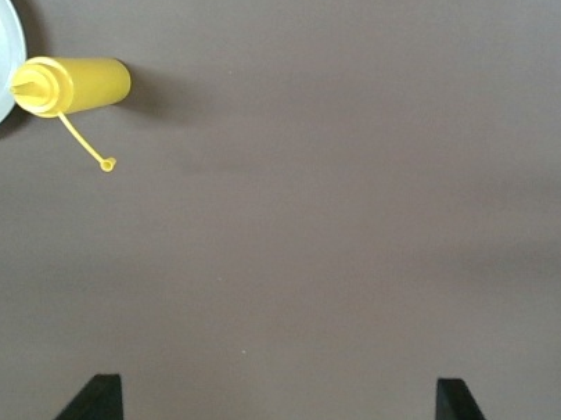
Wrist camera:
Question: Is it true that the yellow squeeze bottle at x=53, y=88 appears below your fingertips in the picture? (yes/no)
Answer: No

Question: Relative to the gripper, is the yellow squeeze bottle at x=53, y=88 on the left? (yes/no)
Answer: Yes

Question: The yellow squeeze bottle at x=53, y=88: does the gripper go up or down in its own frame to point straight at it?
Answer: up

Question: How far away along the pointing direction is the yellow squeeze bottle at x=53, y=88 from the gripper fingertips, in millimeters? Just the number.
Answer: 267

